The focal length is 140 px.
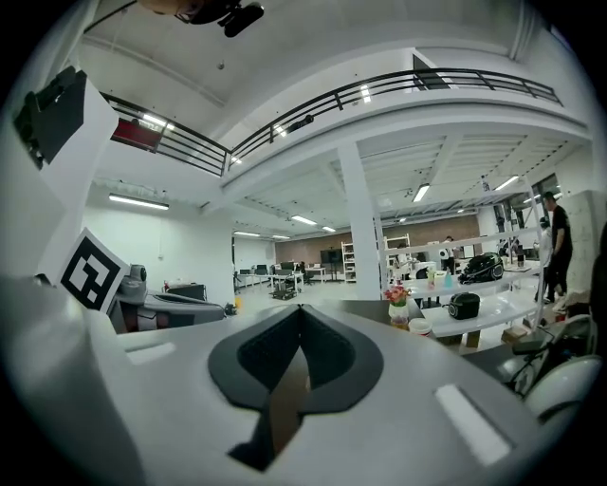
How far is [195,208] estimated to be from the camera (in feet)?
10.293

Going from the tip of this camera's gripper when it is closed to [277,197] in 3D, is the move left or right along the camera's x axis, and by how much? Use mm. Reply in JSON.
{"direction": "left", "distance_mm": 602}

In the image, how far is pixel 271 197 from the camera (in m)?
3.207

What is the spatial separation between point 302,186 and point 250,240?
3639 mm

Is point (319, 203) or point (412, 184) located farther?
point (319, 203)

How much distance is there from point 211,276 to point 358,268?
3.626 meters

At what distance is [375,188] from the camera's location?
2.937 meters

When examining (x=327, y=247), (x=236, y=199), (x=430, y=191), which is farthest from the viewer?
(x=327, y=247)

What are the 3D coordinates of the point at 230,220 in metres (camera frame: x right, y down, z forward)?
(-2.197, -0.560, 4.057)

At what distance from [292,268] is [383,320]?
4.508m

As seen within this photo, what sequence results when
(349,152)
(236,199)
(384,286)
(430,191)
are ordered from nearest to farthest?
(384,286) → (349,152) → (236,199) → (430,191)

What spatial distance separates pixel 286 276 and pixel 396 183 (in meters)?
4.279

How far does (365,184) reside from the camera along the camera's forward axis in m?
1.255

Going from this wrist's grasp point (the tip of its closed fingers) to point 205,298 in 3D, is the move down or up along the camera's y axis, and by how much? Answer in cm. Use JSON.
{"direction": "down", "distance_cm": 124.9}

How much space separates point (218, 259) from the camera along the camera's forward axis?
140.13 inches

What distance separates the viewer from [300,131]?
1548 mm

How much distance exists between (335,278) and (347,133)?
5211 mm

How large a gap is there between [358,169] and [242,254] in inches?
198.80

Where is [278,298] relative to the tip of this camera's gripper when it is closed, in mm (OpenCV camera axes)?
(-839, 1956, 4491)

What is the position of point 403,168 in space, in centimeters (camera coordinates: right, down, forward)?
(181.7, -128.3, 213.5)

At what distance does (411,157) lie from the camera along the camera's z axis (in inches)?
71.11

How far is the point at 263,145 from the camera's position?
2.427 m

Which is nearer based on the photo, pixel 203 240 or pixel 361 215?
pixel 361 215

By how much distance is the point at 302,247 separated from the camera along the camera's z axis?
5.798 meters

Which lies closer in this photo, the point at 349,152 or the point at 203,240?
the point at 349,152

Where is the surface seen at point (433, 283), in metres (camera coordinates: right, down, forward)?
(1.189, 0.403, 1.007)

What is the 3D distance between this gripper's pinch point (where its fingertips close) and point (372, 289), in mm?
1281
